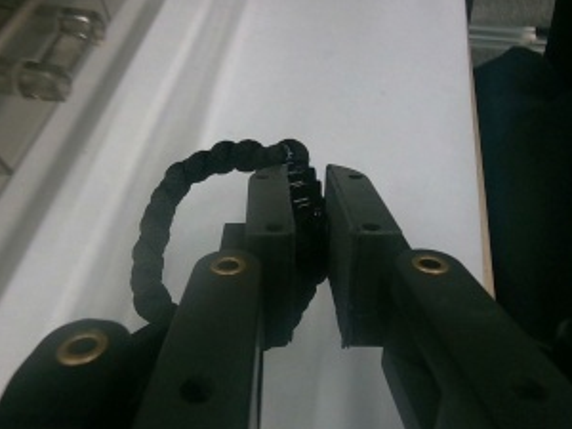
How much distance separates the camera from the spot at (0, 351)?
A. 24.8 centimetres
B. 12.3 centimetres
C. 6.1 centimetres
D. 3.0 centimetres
B. 12.3 centimetres
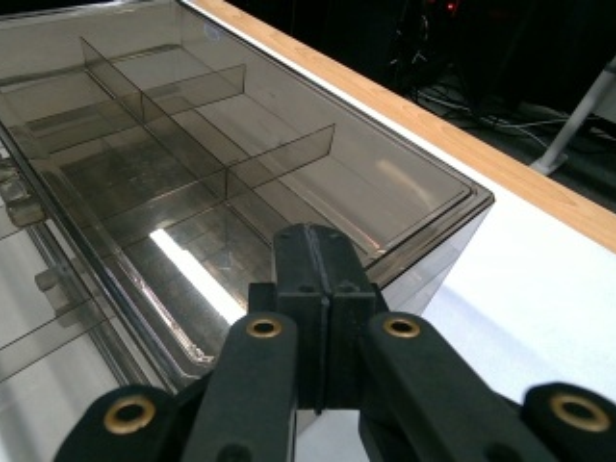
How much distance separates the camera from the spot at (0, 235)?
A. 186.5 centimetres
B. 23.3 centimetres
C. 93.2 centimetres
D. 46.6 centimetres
B. 23.3 centimetres
